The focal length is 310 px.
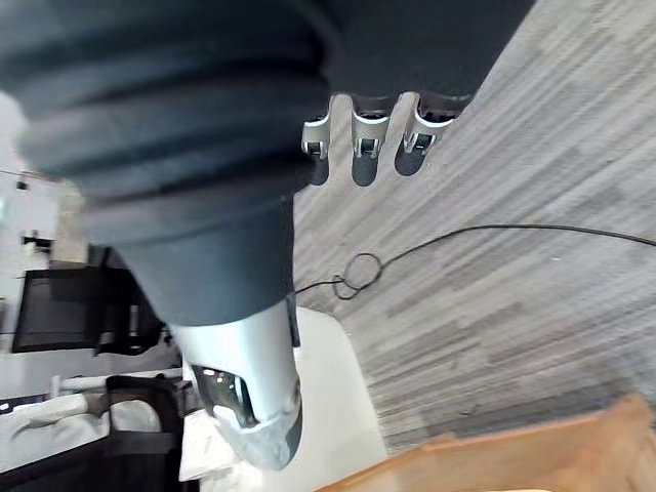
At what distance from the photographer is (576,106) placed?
1.800 ft

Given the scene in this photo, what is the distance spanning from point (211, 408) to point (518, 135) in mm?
743

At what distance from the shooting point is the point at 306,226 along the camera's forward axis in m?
1.199

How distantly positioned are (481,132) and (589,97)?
190 mm

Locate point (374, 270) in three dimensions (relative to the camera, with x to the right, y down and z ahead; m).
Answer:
(0.158, 0.037, 0.901)

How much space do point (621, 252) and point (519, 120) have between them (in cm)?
31.4

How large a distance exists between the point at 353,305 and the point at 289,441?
864 mm

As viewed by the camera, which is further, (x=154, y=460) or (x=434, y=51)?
(x=154, y=460)

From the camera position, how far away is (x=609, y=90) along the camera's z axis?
0.513 meters

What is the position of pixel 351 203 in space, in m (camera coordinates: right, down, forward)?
(0.099, -0.176, 1.004)

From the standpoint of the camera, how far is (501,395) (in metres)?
0.607

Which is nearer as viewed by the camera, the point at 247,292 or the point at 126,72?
the point at 126,72

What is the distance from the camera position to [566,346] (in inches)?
20.80

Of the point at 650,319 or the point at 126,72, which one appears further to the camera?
the point at 650,319

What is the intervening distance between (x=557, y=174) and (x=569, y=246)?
0.134m

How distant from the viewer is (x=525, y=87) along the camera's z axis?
619 mm

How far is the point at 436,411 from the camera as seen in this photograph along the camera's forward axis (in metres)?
0.717

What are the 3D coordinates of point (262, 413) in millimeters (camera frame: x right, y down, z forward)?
(-17, 46, 90)

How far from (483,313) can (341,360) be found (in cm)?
40.7

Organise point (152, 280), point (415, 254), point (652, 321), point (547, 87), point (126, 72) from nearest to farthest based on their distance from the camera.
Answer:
point (126, 72), point (152, 280), point (652, 321), point (547, 87), point (415, 254)

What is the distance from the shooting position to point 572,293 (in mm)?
528

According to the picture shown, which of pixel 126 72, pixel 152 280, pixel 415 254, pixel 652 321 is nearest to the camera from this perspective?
pixel 126 72

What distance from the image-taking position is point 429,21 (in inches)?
2.40
